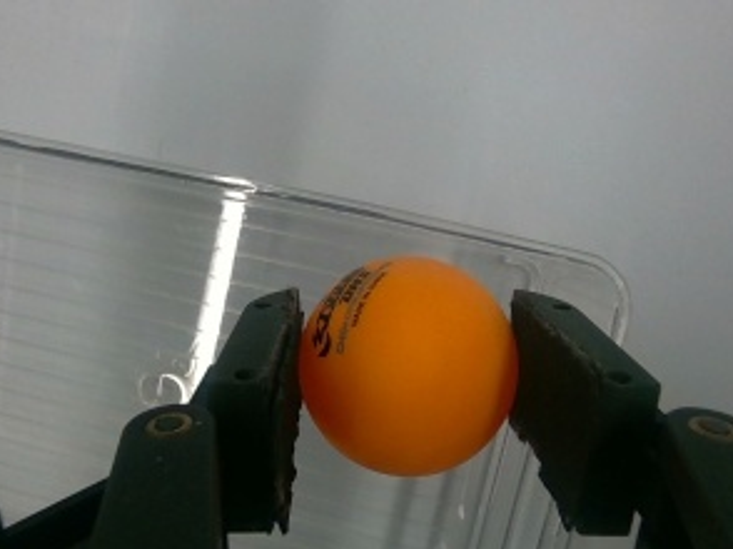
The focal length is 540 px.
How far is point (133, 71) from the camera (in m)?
0.197
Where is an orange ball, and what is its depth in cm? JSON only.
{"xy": [407, 350], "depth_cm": 7.6}
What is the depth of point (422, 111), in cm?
18.5
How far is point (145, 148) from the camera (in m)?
0.200
